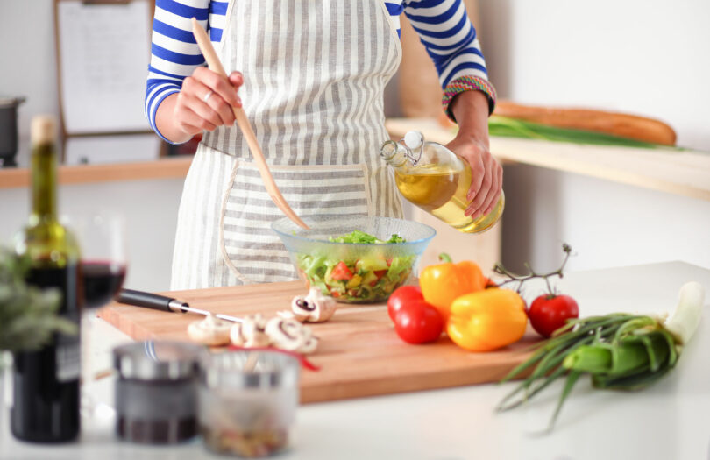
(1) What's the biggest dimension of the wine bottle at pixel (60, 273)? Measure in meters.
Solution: 0.30 metres
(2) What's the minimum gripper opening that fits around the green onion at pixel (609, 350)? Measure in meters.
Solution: 0.08 metres
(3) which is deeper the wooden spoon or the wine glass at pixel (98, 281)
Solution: The wooden spoon
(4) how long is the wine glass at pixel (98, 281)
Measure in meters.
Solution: 0.19 metres
